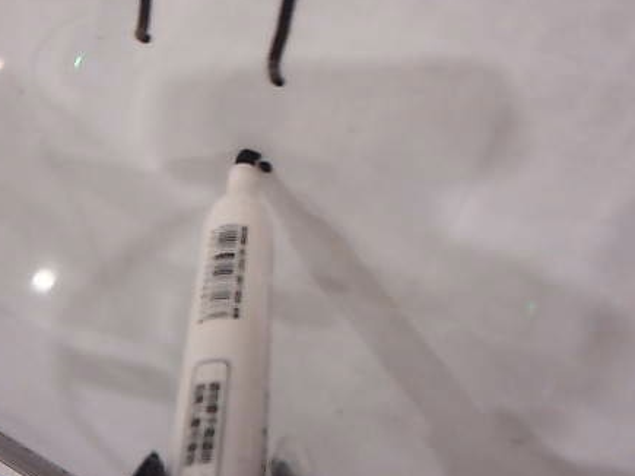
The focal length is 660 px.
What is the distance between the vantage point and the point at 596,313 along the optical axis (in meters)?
0.15

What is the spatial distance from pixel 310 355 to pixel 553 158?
0.287 feet

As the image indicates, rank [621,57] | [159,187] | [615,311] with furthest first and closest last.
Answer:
1. [159,187]
2. [615,311]
3. [621,57]

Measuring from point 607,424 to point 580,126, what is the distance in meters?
0.08

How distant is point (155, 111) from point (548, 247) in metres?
0.10

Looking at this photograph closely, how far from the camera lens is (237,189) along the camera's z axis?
0.15 meters

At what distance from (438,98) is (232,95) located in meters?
0.05

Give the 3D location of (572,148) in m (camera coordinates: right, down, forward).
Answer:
(0.051, -0.018, 0.137)

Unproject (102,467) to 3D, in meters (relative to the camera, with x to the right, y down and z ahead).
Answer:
(-0.085, 0.091, 0.261)

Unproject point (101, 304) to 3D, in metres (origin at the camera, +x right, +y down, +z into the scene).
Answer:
(-0.069, 0.021, 0.207)

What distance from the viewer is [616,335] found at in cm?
15.7

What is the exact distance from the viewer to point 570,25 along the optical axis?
0.409 ft

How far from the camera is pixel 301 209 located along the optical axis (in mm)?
164

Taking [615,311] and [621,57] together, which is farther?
[615,311]

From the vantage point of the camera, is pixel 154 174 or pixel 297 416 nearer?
pixel 154 174

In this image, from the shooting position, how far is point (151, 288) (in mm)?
197

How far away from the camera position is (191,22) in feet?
0.48

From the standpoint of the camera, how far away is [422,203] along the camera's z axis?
0.503 feet

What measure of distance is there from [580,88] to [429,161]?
3.3cm

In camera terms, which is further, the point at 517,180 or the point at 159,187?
the point at 159,187

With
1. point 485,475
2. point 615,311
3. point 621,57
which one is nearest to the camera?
point 621,57

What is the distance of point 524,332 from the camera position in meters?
0.16

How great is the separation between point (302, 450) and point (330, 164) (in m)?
0.10
